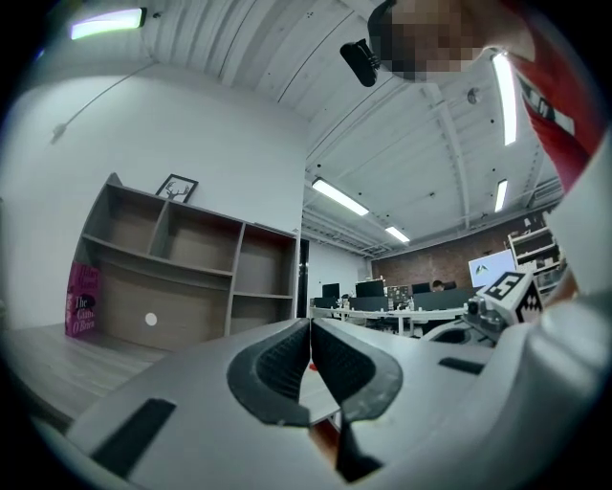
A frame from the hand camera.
Quick one: the point at 416,210 or the point at 244,187, which is farther out from the camera? Answer in a sentence.

The point at 416,210 is the farther one.

Quick one: the point at 350,210 or the point at 369,135, which is farther out from the camera? Answer in a sentence.

The point at 350,210 is the farther one.

Quick one: the point at 404,307 or the point at 300,300, which is farther out from the camera? Answer in a sentence.

The point at 300,300 is the farther one.

What's the depth to the point at 364,208? Answer in a sentence.

The depth is 229 centimeters.

How far does the point at 364,208 sit from the point at 350,210? Answer in a sentence.

I get 72 centimeters.

how far apart the point at 300,300 and the point at 416,210
Tell me briefly.

About 358 centimeters.

